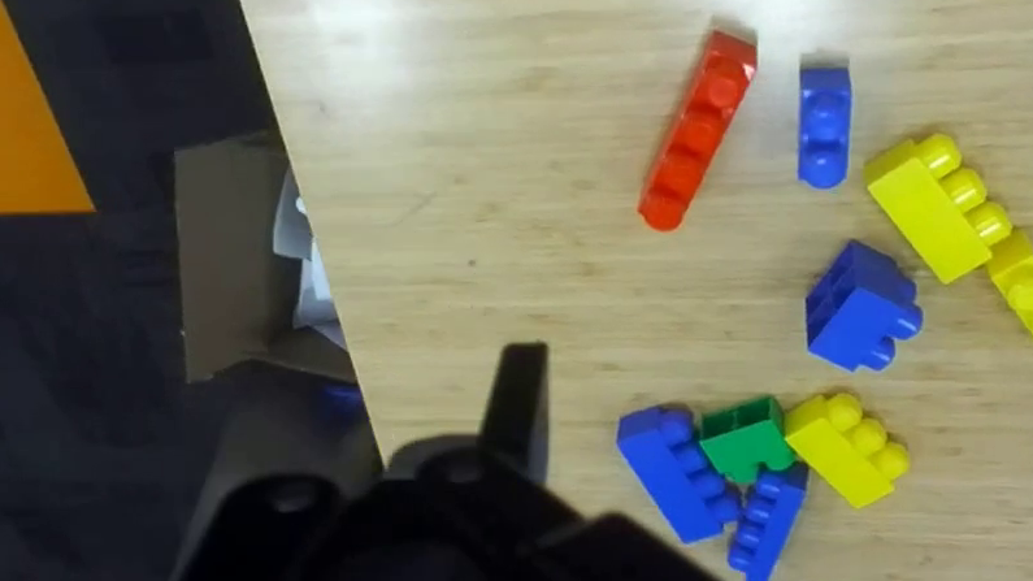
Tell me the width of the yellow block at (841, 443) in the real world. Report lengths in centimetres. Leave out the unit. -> 6.3
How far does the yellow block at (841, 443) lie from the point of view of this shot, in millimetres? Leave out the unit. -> 760
